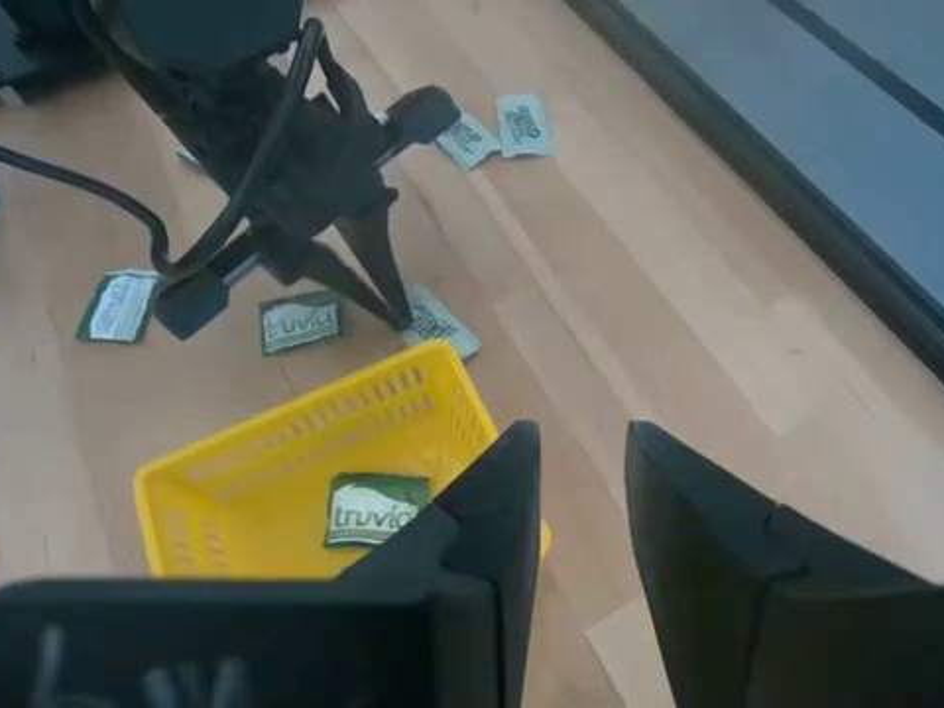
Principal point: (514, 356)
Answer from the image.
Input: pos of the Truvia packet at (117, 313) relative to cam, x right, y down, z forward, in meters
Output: (-0.239, -0.023, 0.382)
